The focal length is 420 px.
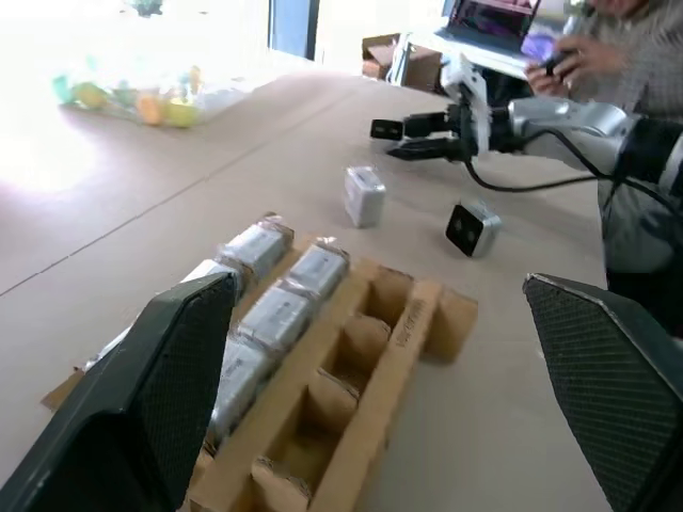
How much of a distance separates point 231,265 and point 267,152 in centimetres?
25.3

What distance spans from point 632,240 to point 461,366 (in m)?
0.779

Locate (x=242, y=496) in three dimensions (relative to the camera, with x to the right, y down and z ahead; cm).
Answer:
(-4.0, 9.5, 16.8)

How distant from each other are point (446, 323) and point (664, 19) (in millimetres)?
975

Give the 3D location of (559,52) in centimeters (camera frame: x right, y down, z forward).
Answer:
(42.5, -40.7, 81.7)

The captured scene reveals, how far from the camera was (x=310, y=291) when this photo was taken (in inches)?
9.33

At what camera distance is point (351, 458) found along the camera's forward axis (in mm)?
179

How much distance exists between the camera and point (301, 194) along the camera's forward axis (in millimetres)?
404

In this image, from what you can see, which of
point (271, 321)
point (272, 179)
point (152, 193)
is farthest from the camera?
point (272, 179)

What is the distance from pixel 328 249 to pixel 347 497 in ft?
0.470

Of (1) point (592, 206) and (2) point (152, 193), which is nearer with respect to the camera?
(2) point (152, 193)

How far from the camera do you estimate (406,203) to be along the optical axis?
1.370 ft

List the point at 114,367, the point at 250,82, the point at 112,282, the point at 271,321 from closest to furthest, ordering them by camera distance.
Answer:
the point at 114,367, the point at 271,321, the point at 112,282, the point at 250,82

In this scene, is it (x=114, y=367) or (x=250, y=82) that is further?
(x=250, y=82)

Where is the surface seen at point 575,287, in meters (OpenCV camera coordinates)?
(0.047, 0.006, 0.085)

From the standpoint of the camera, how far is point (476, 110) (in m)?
0.411

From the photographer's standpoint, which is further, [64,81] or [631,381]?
[64,81]

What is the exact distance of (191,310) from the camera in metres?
0.075

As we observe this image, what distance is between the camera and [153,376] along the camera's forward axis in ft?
0.199

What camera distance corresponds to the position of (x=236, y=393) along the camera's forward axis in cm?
18.4

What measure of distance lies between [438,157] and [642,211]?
23.76 inches

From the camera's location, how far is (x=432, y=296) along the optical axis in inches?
10.00

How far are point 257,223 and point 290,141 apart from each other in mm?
242
